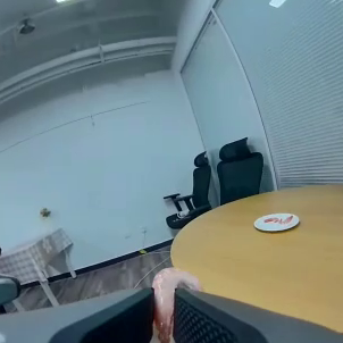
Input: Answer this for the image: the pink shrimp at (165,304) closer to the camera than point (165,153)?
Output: Yes
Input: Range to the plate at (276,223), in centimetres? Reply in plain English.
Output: In this image, the depth of the plate at (276,223) is roughly 51.9 centimetres.
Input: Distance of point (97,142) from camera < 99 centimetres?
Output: No
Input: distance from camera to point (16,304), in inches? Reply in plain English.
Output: From where the picture was taken, point (16,304) is about 43.3 inches away.
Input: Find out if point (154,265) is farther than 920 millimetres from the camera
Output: Yes
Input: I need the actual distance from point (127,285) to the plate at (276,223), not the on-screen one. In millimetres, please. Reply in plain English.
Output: Going straight from point (127,285) to the plate at (276,223) covers 1660 millimetres.
